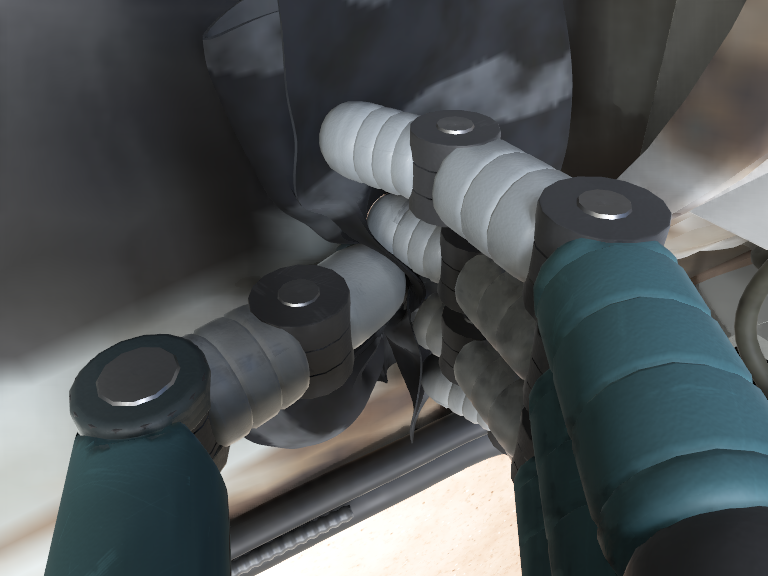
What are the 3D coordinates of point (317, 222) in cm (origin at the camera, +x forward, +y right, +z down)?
(13.0, -1.5, -1.5)

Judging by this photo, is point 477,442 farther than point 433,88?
Yes

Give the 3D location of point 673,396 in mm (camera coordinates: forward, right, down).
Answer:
(53, 26, 10)

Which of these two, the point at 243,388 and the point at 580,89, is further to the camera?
the point at 580,89

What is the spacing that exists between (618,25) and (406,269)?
108 millimetres

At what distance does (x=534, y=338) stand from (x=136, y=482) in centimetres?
6.4

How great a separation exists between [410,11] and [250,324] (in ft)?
0.23

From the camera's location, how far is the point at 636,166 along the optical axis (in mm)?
136

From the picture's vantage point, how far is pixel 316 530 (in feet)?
0.65

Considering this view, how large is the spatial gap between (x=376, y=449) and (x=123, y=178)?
0.442 feet

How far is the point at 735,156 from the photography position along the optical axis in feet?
0.37

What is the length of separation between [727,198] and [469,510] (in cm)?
166.0

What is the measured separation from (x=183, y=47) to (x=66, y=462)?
0.331 ft

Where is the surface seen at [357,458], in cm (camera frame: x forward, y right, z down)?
(20.6, -0.9, 6.0)

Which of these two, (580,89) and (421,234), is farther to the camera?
(580,89)

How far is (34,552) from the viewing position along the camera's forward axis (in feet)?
0.49

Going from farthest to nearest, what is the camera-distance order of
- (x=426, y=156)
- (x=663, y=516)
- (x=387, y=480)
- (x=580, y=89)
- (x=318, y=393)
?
(x=387, y=480), (x=580, y=89), (x=318, y=393), (x=426, y=156), (x=663, y=516)

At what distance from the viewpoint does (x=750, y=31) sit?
0.10 metres

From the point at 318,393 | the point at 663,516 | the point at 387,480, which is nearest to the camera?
the point at 663,516

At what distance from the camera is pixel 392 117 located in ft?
0.35

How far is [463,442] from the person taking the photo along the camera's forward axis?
21.1 centimetres

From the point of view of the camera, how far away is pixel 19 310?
0.376 ft

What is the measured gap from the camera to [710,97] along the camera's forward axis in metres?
0.11
